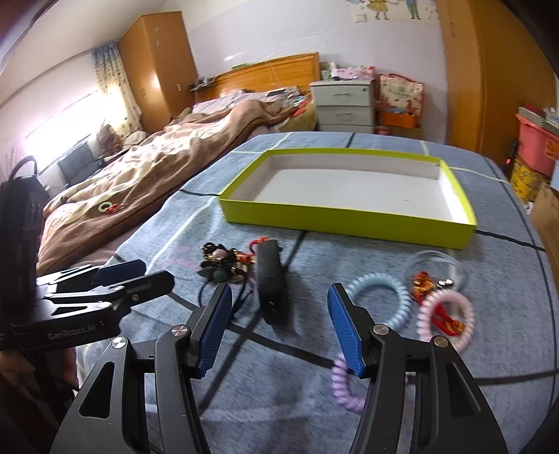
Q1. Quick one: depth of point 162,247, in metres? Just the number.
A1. 0.246

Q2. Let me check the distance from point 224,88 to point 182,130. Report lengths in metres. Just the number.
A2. 1.017

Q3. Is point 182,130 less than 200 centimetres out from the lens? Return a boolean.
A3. True

